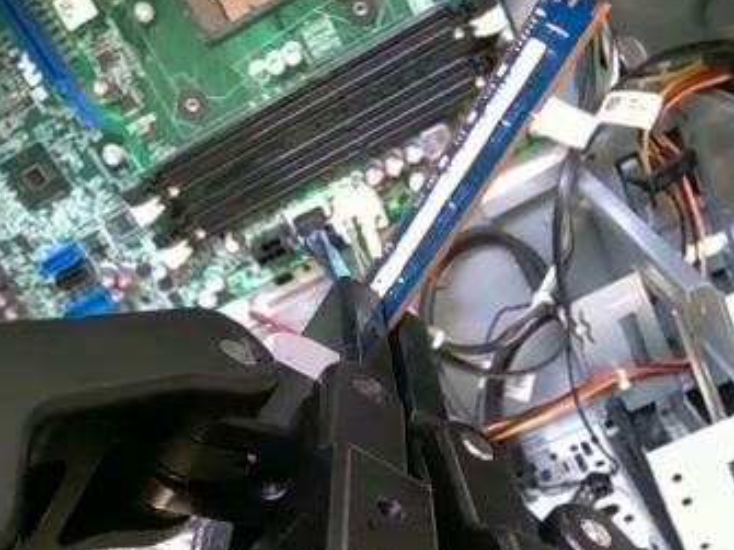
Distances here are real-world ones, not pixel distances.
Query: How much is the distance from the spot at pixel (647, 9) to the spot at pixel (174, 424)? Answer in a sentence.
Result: The distance of the spot at pixel (647, 9) from the spot at pixel (174, 424) is about 31.2 cm.
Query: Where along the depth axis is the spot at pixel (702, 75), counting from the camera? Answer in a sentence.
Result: From the lens, the spot at pixel (702, 75) is about 31.8 cm away.
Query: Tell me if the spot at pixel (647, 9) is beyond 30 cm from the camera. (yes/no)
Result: yes
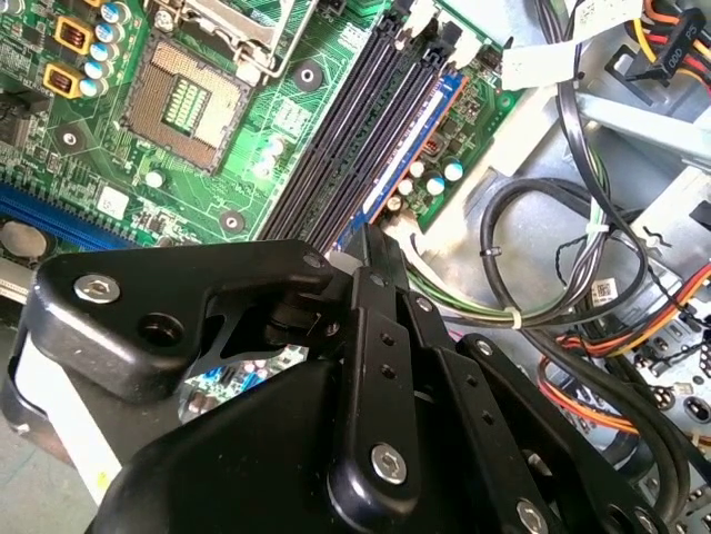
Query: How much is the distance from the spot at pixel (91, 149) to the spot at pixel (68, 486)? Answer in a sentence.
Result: The distance of the spot at pixel (91, 149) from the spot at pixel (68, 486) is about 15.2 cm.
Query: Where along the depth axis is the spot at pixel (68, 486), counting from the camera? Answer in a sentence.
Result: From the lens, the spot at pixel (68, 486) is about 19.8 cm away.
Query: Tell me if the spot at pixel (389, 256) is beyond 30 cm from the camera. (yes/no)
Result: no
